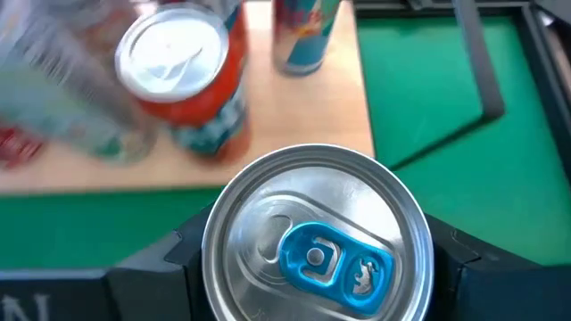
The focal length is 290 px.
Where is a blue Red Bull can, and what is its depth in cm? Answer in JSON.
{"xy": [304, 17], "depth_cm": 20.8}
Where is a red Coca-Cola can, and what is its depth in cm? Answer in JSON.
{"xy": [20, 146], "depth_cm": 23.7}
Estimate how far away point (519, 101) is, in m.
0.343
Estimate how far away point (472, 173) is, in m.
0.315
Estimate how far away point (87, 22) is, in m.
0.196
